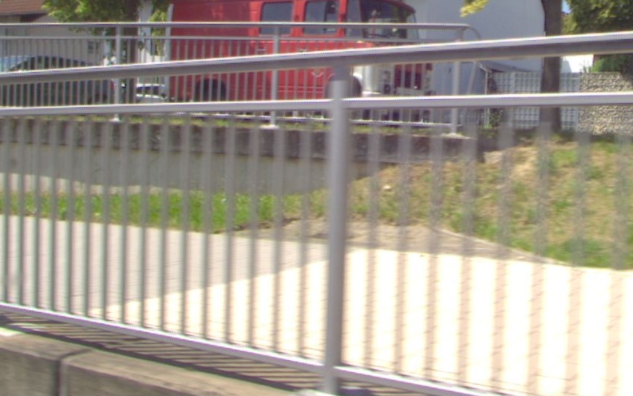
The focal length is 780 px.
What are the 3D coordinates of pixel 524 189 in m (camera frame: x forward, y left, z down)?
(7.92, -2.17, -0.08)

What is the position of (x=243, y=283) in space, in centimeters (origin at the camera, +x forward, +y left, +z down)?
(573, 50, 59)

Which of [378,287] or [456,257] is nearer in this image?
[378,287]

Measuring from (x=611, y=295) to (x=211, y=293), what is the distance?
265cm

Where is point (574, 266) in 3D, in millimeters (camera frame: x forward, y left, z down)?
(6048, -2055, 523)

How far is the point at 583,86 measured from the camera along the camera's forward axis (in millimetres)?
25750

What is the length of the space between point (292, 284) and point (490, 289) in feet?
4.59

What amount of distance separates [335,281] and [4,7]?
49.1 meters

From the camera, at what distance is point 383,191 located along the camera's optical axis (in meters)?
2.95

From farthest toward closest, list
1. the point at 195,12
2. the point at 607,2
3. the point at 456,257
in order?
the point at 607,2, the point at 195,12, the point at 456,257

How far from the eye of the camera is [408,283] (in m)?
5.47

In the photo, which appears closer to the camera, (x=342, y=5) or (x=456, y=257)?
(x=456, y=257)

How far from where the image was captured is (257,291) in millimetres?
5365

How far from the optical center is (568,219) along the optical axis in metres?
7.22

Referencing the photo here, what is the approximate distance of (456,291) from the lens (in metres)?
5.28

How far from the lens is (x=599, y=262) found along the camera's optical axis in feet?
19.8

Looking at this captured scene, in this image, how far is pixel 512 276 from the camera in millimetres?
5643

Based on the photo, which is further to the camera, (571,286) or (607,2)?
(607,2)

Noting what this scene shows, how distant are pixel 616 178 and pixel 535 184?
0.83 m

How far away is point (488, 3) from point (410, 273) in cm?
448

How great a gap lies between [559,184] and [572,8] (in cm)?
1481

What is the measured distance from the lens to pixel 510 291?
521 centimetres

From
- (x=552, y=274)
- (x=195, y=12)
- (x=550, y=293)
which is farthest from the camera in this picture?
(x=195, y=12)
